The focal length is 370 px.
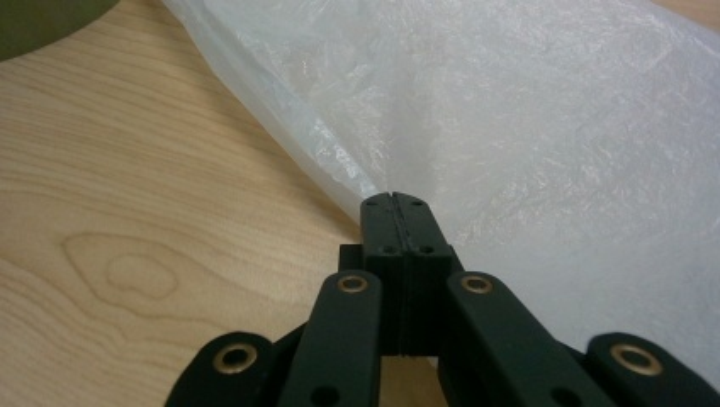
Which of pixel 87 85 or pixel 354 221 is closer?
pixel 354 221

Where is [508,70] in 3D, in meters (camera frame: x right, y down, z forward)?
(0.073, -0.064, 0.178)

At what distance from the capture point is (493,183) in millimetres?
137

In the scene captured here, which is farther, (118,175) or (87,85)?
(87,85)

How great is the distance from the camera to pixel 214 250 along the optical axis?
120 millimetres

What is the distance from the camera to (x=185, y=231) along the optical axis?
0.124 metres

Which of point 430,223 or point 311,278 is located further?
point 311,278

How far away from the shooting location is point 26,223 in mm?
125

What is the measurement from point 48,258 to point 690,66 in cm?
28.0

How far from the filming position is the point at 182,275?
0.115m

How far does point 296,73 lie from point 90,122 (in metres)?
0.088

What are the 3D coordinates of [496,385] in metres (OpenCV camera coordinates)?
(0.019, 0.025, 0.051)

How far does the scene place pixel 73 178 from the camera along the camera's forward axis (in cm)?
13.6

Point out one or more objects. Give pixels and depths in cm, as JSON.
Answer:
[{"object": "bag", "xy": [527, 128], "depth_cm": 16.1}]

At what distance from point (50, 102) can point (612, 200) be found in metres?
0.237

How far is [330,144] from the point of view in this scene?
0.130 meters

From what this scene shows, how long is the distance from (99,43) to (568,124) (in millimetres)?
227

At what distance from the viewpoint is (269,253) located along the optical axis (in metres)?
0.120
